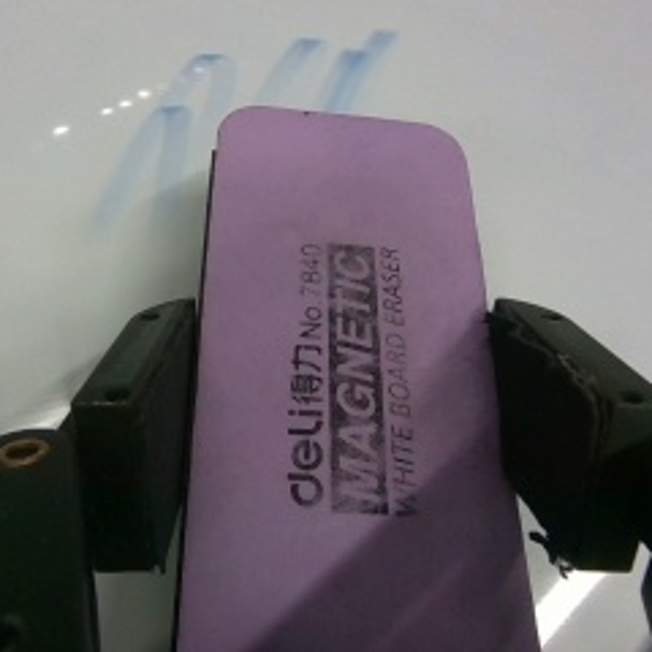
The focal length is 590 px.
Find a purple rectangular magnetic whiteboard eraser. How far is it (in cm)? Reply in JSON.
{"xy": [354, 550], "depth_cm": 7.6}
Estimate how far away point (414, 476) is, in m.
0.08
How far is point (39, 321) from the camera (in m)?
0.12
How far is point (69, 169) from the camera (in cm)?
14.2
